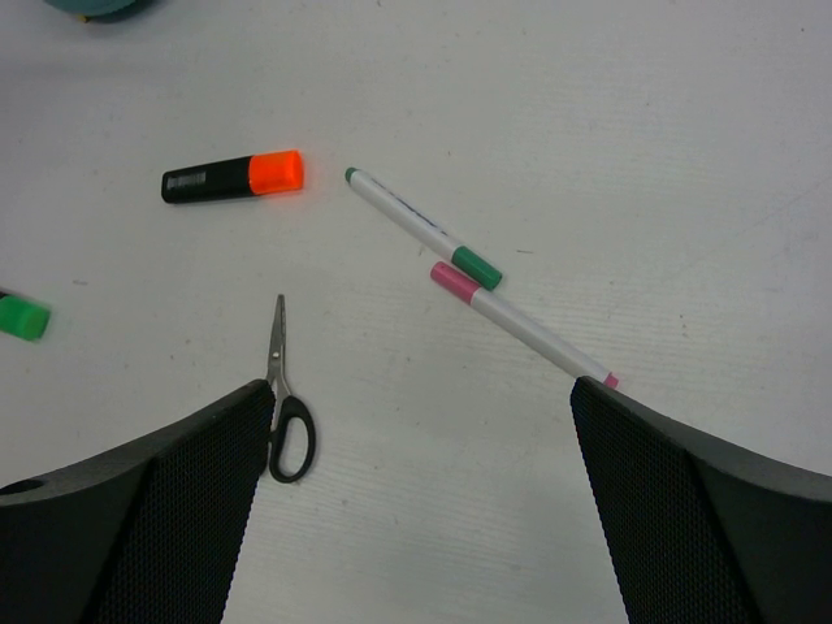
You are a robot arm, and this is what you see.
- Is the orange-capped highlighter at (235, 177) rightward of where the gripper currently is? True or false?
= false
- How far forward along the gripper's axis does the orange-capped highlighter at (235, 177) sit relative to the gripper's fingertips (inches)? No need to be exact. Just the number.
= 8
- how far forward must the claw go to be level with the green-capped white pen at (423, 228)
(in inches) No need to be exact. Just the number.
= 6
